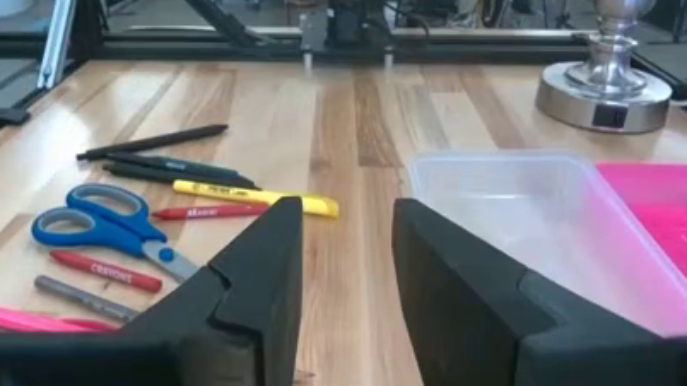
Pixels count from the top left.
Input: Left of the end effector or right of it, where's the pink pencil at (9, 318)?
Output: left
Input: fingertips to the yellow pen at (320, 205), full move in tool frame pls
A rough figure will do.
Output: right 1 cm, down 15 cm, forward 28 cm
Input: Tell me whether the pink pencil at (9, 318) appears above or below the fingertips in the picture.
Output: below
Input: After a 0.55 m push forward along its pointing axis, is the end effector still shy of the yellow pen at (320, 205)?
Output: no
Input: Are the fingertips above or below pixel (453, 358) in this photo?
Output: above
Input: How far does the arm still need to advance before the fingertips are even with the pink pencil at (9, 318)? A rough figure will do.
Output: 16 cm
